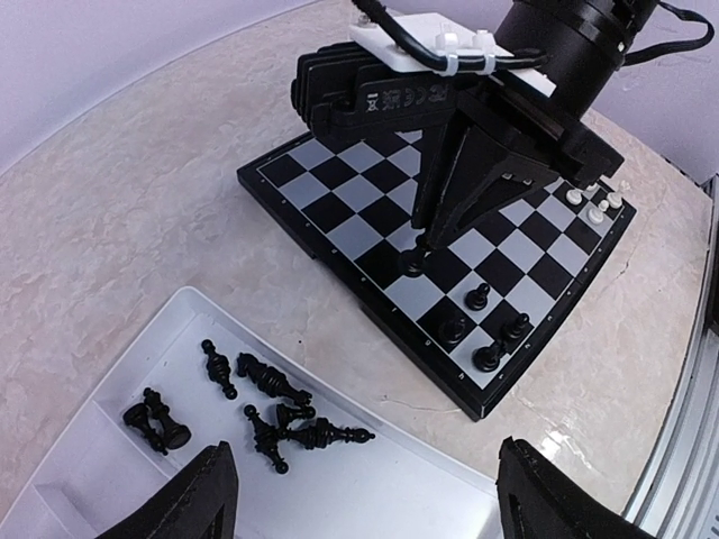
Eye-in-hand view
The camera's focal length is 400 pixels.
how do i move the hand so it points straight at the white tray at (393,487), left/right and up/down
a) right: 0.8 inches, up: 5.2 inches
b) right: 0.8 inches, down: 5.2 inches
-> b)
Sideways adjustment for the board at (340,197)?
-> Left: 0.6 inches.
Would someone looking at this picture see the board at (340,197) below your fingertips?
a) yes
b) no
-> b)
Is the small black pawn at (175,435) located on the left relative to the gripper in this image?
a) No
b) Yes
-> b)
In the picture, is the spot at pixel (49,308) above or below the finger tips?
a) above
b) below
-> a)
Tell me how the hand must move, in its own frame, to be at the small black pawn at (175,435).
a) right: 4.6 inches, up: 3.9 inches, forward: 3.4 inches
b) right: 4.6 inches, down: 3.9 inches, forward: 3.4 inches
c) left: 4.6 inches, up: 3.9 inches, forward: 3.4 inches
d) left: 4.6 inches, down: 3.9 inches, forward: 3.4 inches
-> d)
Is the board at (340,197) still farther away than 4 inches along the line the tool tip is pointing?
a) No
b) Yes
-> b)
